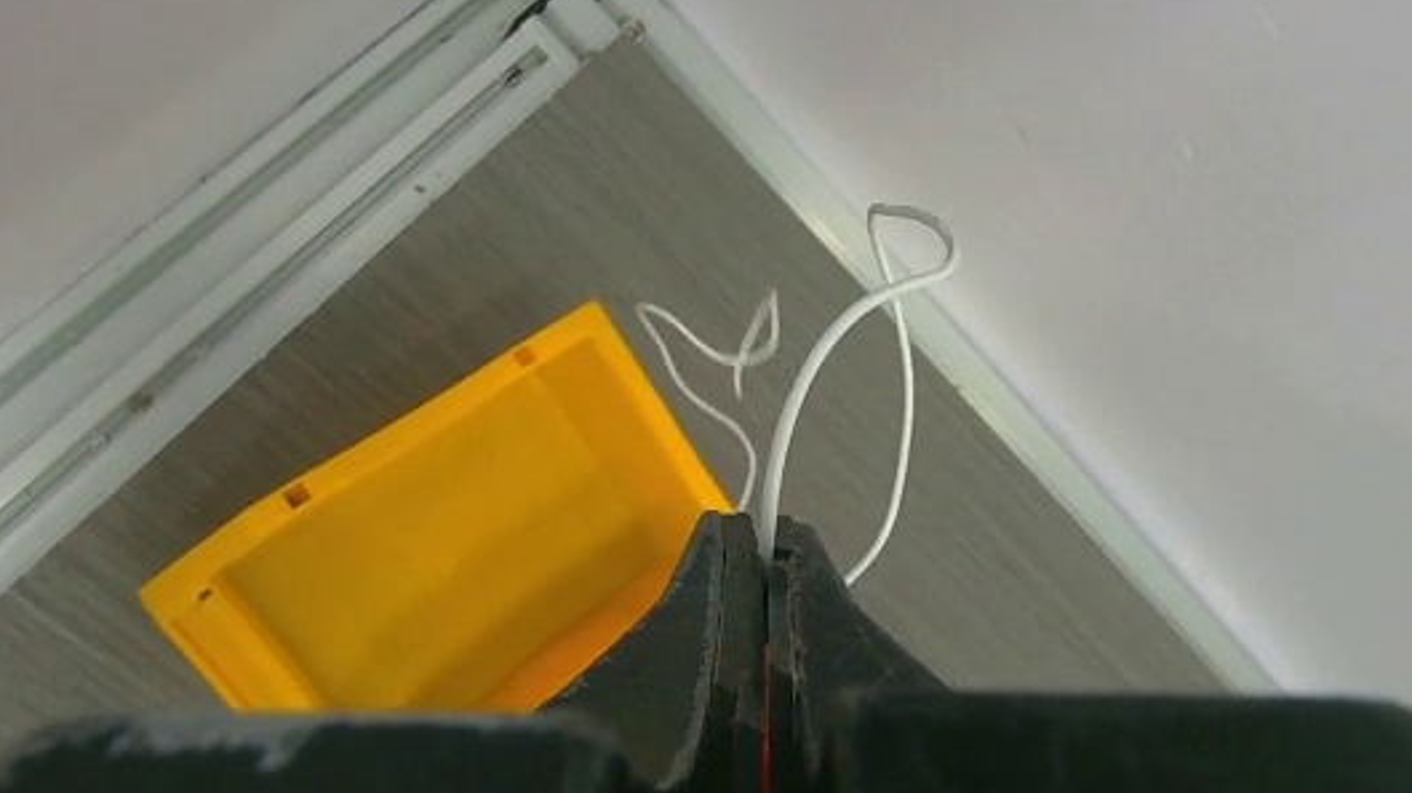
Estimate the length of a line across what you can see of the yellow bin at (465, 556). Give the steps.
Physical size ≈ 17.9 cm
Opposite edges: (234, 704), (678, 432)
Size in the image = √((678 - 234)² + (704 - 432)²) = 521 px
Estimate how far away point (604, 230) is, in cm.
48.0
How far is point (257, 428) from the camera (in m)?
0.400
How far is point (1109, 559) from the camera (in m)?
0.600
